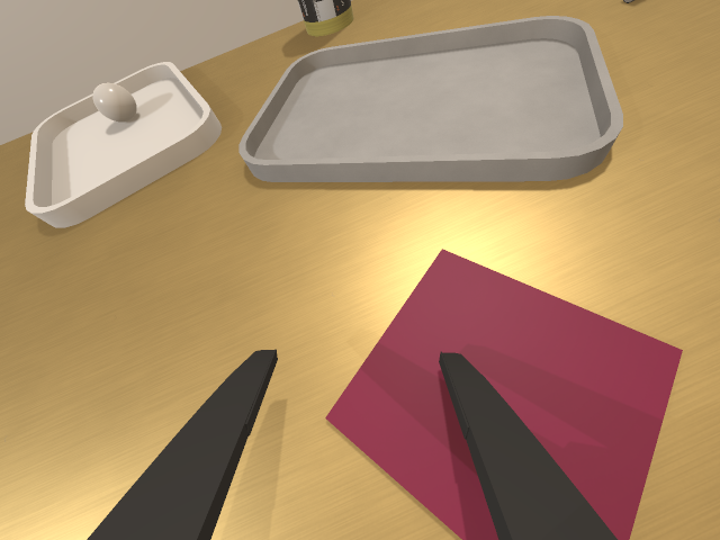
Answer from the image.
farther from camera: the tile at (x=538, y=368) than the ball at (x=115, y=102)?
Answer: no
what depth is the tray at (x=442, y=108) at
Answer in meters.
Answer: approx. 0.244 meters
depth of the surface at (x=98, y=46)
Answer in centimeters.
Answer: approx. 52.4 centimeters
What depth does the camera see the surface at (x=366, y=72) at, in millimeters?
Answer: approx. 303 millimeters
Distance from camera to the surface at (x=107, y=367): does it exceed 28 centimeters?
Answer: no
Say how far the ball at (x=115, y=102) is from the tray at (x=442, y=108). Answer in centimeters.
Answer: approx. 35.8 centimeters
